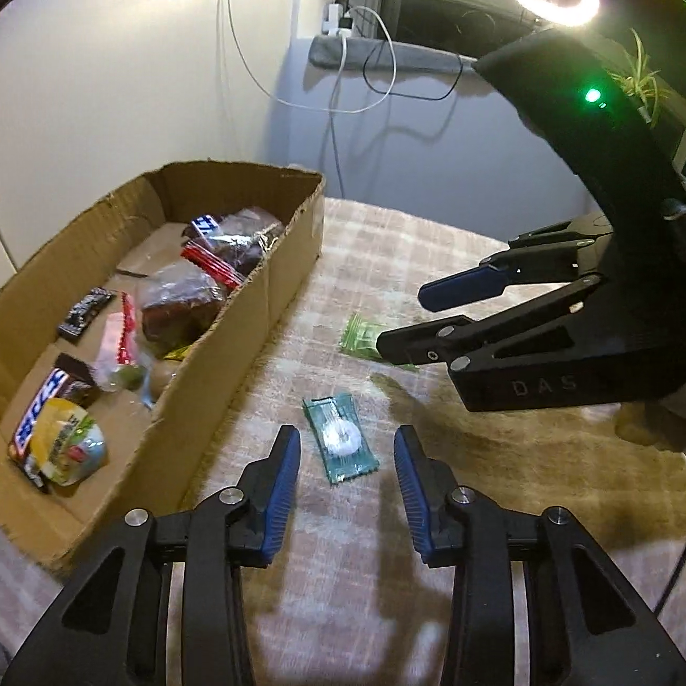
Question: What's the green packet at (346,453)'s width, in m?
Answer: It measures about 0.022 m.

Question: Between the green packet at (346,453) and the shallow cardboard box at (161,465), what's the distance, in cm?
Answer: I get 8.2 cm.

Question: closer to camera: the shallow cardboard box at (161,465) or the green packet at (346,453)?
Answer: The shallow cardboard box.

